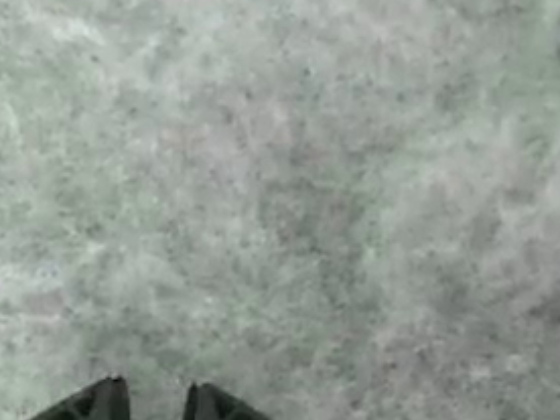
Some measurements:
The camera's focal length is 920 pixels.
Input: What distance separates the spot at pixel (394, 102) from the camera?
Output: 5.3 inches
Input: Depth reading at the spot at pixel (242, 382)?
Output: 5.1 inches
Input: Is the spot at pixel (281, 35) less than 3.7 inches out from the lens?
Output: No
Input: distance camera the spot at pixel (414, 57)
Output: 5.3 inches
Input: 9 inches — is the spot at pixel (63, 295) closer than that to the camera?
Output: Yes
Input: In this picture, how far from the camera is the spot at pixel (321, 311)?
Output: 5.2 inches
